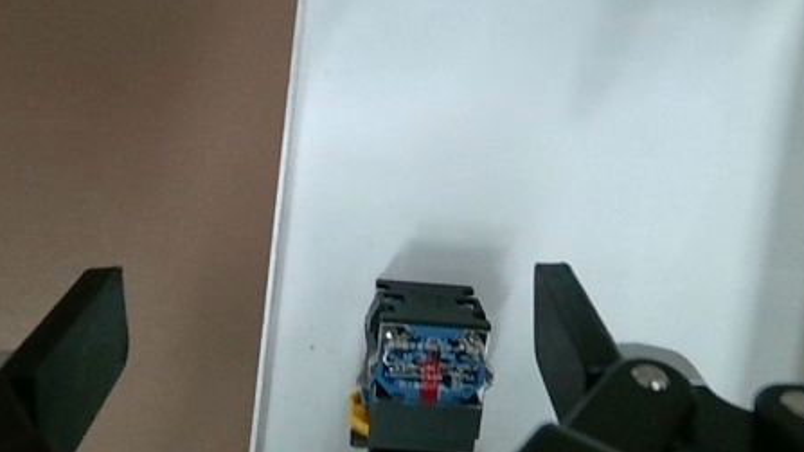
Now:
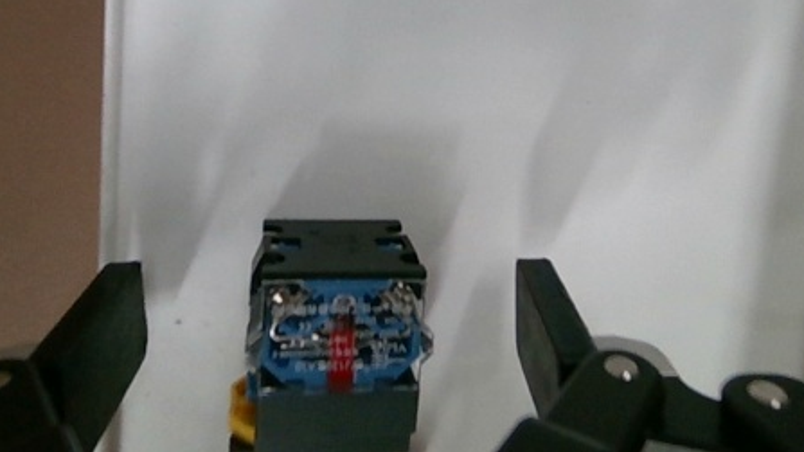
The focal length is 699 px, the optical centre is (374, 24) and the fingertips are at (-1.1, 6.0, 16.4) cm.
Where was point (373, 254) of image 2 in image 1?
[453, 310]
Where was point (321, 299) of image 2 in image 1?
[419, 338]
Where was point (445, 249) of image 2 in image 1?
[504, 311]
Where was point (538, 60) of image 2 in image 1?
[579, 179]
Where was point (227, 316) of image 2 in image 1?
[347, 346]
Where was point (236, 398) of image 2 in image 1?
[353, 405]
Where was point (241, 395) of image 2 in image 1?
[357, 402]
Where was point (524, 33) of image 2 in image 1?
[568, 160]
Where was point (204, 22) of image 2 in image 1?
[345, 139]
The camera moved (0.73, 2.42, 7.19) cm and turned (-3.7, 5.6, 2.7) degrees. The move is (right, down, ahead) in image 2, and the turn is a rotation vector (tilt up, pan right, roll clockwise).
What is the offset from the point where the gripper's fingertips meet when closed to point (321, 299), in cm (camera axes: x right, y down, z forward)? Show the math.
Match in image 1: (419, 338)
Lens distortion: small
Without the rotation = (419, 338) rotated by (3.7, -5.6, -2.7) degrees = (364, 284)
Disparity in x = 364 - 321 = 43 px
Pixels from centre = 364 - 374 = -10 px
Depth = (focal length * move right - pixels from centre * move ahead) / disparity = (699 * 0.73 - (-10) * 7.19) / 43 = (510.27 - (-71.9)) / 43 = 582.17 / 43 = 13.5 cm
Right of the camera = (x - centre x) * depth / focal length = (321 - 374) * 13.5 / 699 = -1.0 cm
Down from the camera = (y - centre y) * depth / focal length = (299 - 24) * 13.5 / 699 = 5.3 cm
Offset = (right, down, depth) - fingertips = (-1.0, 5.3, 13.5) - (-1.1, 6.0, 16.4) = (0.1, -0.7, -2.9) cm
Would closing now pinch that exact spot? maybe
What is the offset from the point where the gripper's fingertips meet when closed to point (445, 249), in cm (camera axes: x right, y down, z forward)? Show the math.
Match in image 1: (504, 311)
Lens distortion: small
Without the rotation = (504, 311) rotated by (3.7, -5.6, -2.7) degrees = (444, 251)
Disparity in y = 251 - 249 = 2 px, too small to triangulate
Depth by eye: about 17.0 cm
Right of the camera = (x - centre x) * depth / focal length = (445 - 374) * 17.0 / 699 = 1.7 cm
Down from the camera = (y - centre y) * depth / focal length = (249 - 24) * 17.0 / 699 = 5.5 cm
Offset = (right, down, depth) - fingertips = (1.7, 5.5, 17.0) - (-1.1, 6.0, 16.4) = (2.8, -0.5, 0.6) cm
Would closing now pinch that exact spot? maybe
